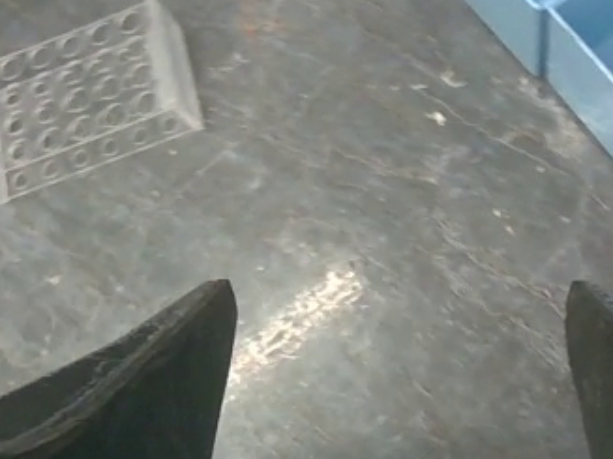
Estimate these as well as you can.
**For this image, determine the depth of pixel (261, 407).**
377 millimeters

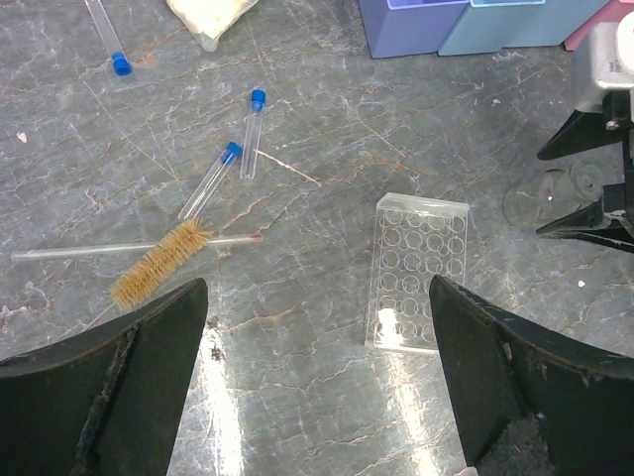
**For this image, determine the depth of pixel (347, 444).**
326 millimeters

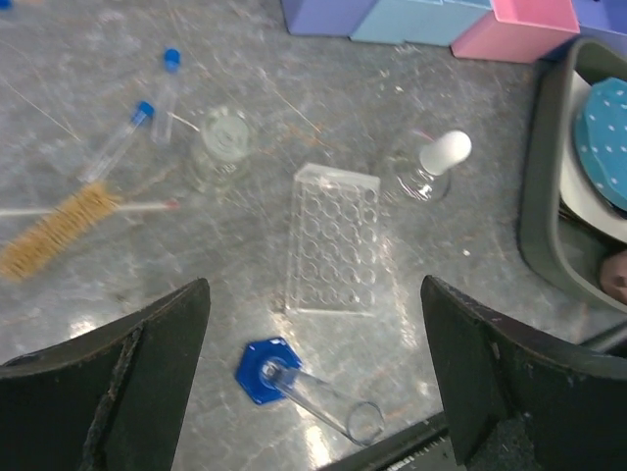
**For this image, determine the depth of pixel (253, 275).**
339 millimeters

